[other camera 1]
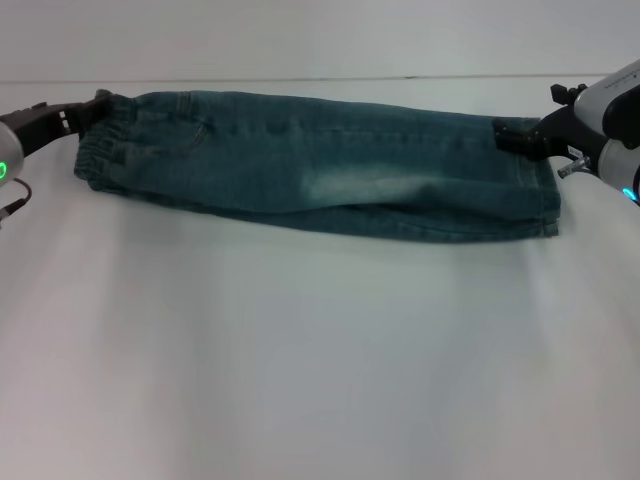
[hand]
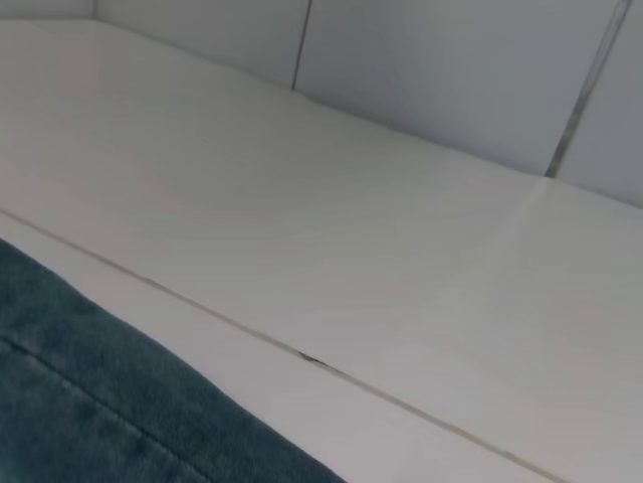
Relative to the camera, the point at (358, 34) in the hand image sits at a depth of 806 mm.
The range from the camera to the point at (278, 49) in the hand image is 856 mm.
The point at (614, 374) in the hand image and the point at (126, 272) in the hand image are 313 mm apart.
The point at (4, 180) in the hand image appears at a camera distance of 445 mm.
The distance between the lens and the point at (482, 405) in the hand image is 329 mm.
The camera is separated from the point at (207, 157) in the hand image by 574 mm.
